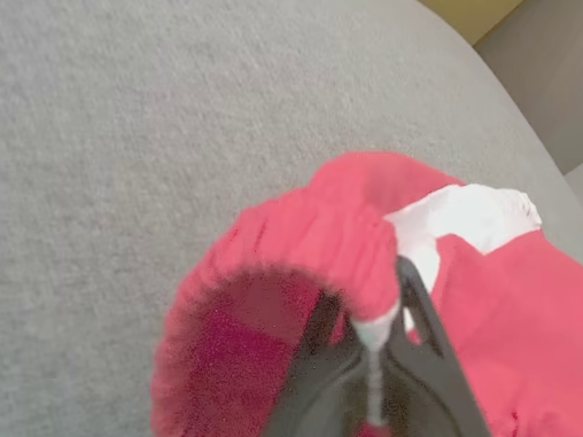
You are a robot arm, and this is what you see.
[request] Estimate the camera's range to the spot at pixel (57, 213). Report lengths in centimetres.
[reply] Its depth is about 15 centimetres.
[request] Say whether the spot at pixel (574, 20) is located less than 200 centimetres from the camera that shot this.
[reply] Yep
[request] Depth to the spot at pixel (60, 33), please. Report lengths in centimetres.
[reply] Its depth is about 19 centimetres.
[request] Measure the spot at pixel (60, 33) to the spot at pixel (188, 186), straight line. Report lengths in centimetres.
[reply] Approximately 6 centimetres.
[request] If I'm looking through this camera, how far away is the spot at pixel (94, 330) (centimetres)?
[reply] The spot at pixel (94, 330) sits about 14 centimetres away.
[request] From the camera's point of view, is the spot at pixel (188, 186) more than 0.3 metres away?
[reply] Nope
